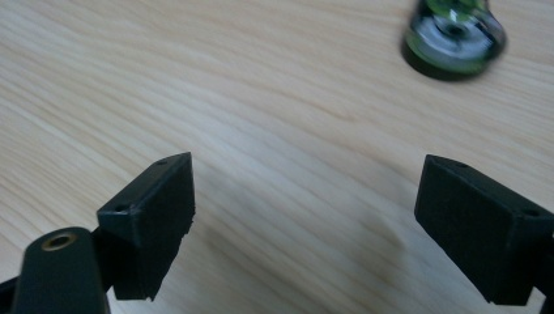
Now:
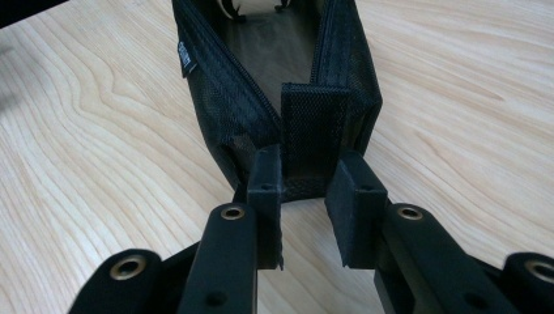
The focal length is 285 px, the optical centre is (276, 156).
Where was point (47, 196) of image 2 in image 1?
out of view
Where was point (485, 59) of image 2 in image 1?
out of view
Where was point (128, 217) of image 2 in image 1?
out of view
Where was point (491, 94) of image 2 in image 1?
out of view
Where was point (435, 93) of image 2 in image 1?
out of view
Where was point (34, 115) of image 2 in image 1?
out of view
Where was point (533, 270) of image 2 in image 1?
on the gripper
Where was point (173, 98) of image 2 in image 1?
out of view
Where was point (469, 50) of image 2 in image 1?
out of view
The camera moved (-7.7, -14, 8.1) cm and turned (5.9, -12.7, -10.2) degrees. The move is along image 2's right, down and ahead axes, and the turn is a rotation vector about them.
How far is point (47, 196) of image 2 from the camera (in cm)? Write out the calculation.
In image 1: out of view, so can't triangulate
Estimated depth ≈ 16.6 cm
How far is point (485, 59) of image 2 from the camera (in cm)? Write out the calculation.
In image 1: out of view, so can't triangulate
Estimated depth ≈ 19.8 cm
